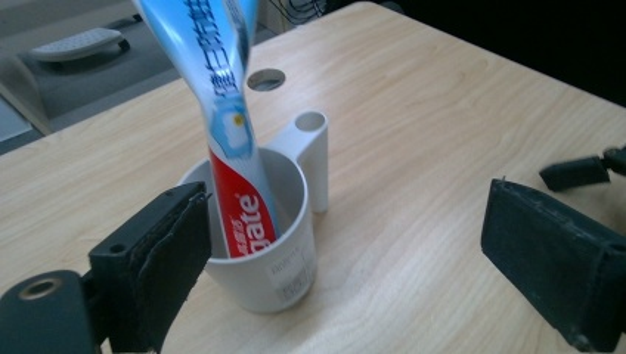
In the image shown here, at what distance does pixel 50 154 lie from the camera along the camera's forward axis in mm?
352

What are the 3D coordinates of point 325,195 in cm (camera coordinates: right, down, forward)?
(1.0, 1.5, 25.8)

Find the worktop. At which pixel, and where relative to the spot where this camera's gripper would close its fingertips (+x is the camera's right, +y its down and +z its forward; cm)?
[414,148], offset (9.0, -3.6, 20.4)

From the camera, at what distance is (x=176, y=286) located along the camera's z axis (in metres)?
0.076

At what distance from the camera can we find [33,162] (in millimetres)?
345

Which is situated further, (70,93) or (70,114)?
(70,93)

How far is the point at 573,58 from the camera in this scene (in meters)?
1.035

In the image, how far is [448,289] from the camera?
23.0 centimetres

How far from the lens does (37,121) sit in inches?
50.16

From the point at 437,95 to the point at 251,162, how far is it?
0.937 feet

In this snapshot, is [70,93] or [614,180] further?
[70,93]

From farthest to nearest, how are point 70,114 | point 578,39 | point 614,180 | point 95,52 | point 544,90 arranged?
point 95,52 → point 70,114 → point 578,39 → point 544,90 → point 614,180

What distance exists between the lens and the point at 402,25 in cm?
47.9

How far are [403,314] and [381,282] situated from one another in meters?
0.026

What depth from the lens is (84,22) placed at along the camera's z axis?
1200 mm

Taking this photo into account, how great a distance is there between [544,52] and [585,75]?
147 millimetres

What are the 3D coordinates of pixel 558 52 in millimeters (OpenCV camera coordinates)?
(816, -416, 1056)

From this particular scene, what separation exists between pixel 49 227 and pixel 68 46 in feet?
5.848
